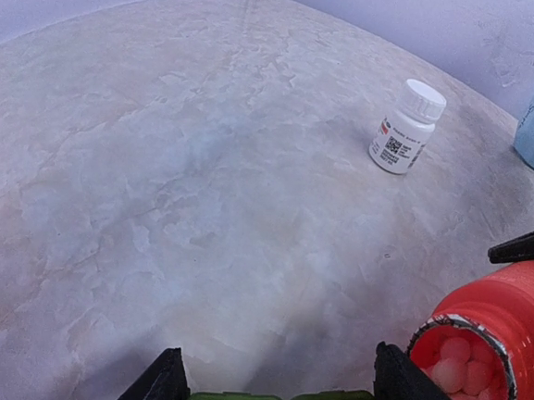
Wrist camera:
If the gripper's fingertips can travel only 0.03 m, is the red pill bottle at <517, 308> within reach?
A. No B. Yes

A

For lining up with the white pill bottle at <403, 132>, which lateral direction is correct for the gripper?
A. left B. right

B

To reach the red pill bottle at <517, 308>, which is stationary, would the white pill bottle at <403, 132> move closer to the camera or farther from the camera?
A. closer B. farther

A

